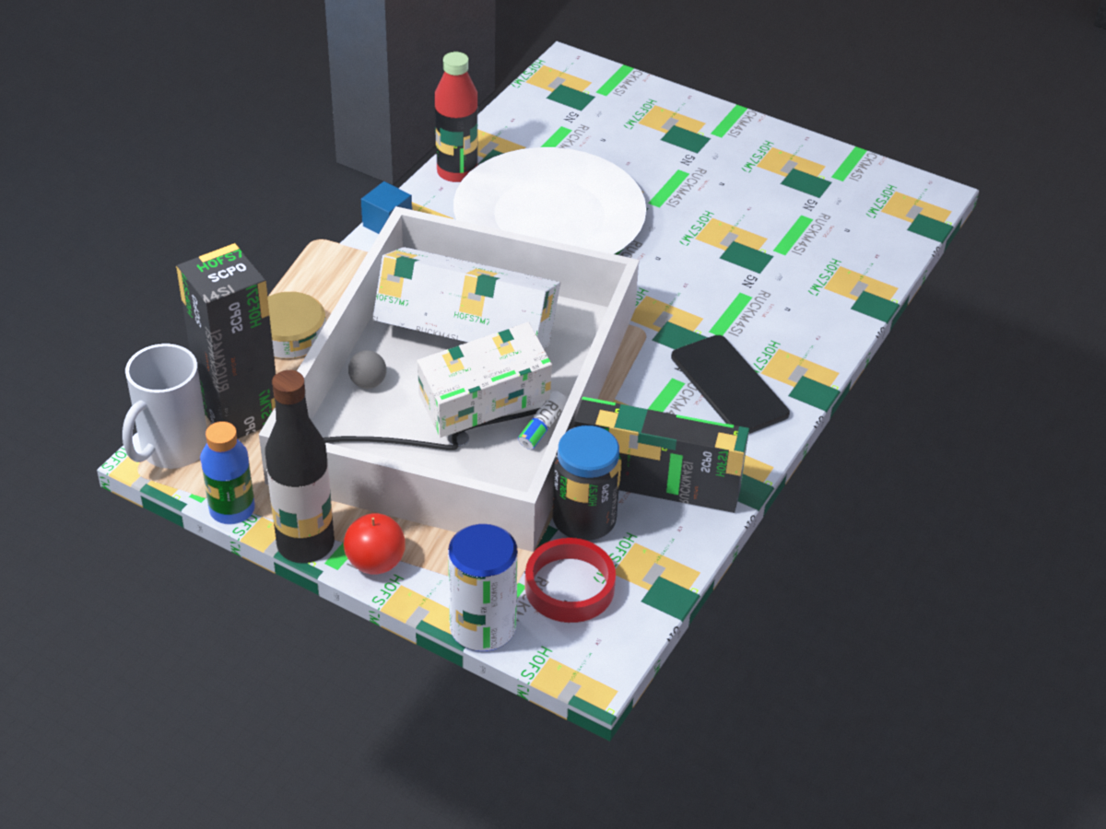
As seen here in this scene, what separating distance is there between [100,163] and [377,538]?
201.0cm

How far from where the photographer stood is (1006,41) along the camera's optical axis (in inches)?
155.78

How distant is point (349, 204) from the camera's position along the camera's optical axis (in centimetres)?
348.7

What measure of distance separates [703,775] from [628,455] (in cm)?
86.5

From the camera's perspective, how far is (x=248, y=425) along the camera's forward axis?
6.399 ft

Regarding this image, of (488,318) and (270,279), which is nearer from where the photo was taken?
(488,318)

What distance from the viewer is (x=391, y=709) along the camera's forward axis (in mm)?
2650

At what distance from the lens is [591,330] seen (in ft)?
6.863

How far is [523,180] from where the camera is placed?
228.5cm

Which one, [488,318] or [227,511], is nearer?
[227,511]

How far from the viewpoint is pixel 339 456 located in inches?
72.49

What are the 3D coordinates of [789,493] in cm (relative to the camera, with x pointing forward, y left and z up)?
(298.0, -39.3, -13.1)

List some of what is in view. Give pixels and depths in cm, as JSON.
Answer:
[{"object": "ball", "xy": [367, 369], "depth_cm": 198.2}]

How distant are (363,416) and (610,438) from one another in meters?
0.316

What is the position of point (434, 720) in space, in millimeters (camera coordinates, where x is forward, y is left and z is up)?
(2638, 174, -451)

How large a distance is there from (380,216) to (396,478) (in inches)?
18.41

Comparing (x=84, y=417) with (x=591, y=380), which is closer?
(x=591, y=380)

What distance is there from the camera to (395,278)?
79.57 inches
